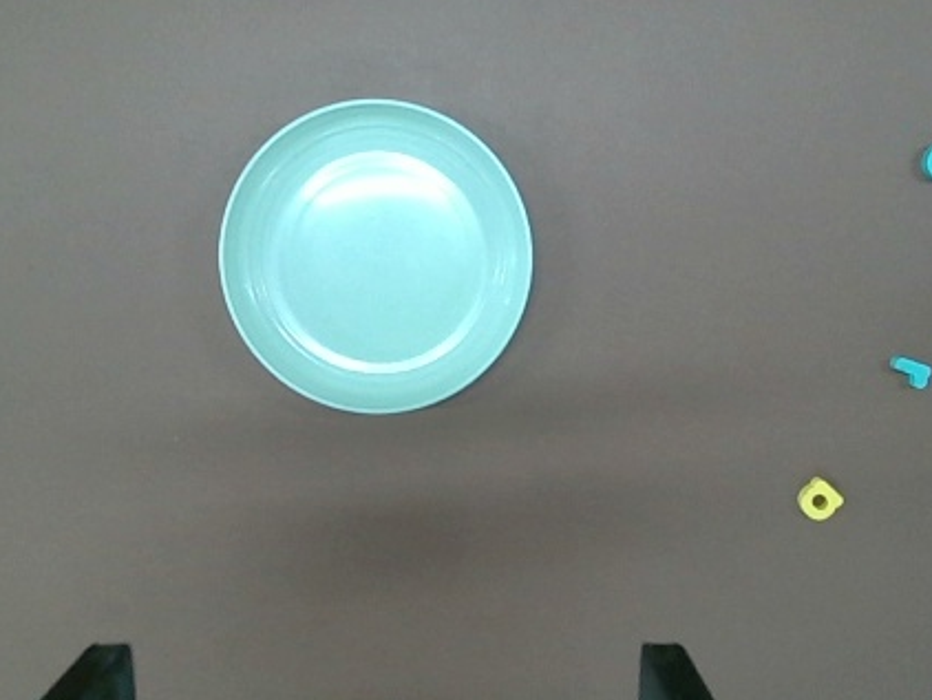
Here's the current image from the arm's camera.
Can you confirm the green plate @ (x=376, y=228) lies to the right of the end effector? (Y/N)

N

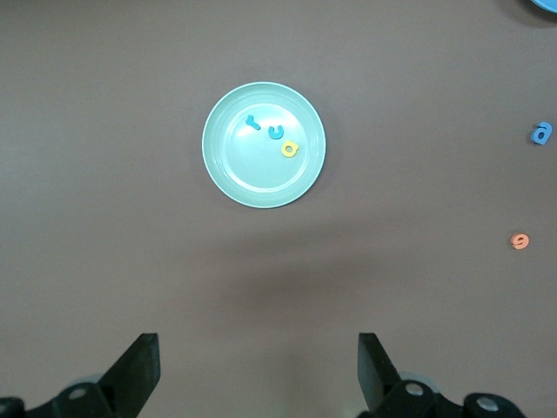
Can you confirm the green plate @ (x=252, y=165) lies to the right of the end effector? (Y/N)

N

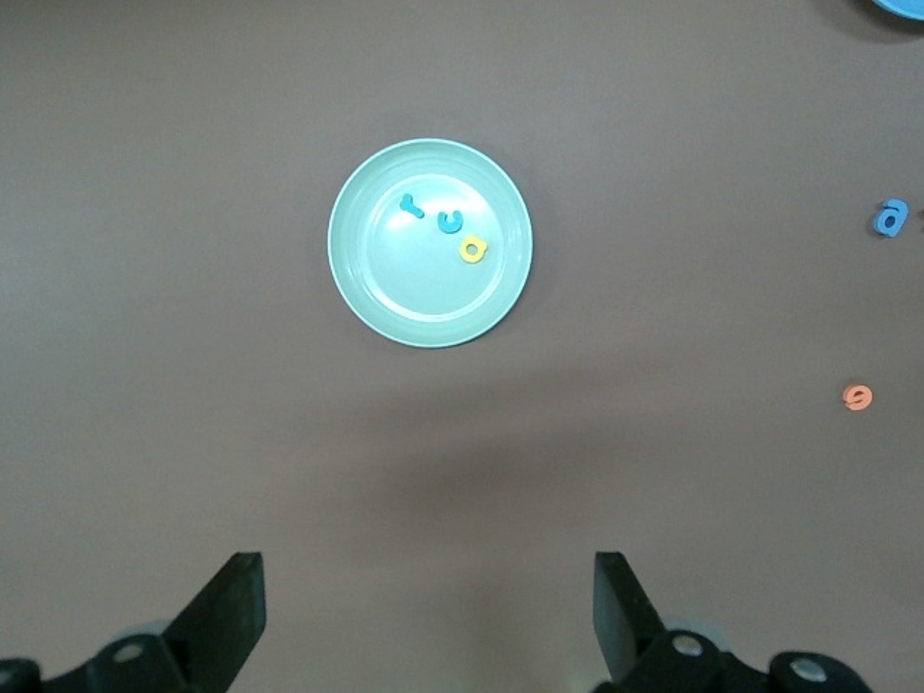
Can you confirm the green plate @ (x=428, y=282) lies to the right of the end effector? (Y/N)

N

